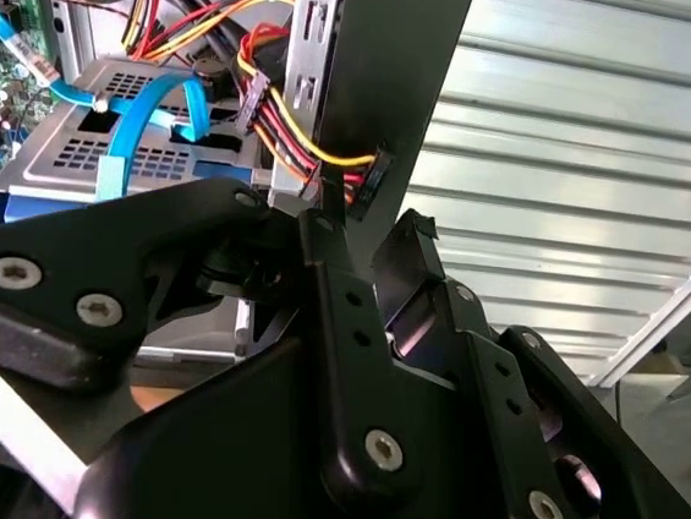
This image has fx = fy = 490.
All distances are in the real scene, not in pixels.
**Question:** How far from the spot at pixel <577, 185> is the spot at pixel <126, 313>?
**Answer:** I'd say 409 mm.

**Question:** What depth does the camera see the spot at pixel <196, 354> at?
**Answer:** 245 mm.

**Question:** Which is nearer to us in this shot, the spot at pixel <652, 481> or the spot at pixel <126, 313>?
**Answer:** The spot at pixel <126, 313> is nearer.

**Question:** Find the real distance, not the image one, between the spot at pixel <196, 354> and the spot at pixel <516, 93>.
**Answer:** ~275 mm

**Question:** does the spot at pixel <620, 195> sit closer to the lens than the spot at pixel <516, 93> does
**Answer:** No.

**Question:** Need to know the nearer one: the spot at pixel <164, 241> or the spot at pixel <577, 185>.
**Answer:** The spot at pixel <164, 241>, it seems.

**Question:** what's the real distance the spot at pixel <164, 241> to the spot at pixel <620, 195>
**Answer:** My estimate is 426 mm.

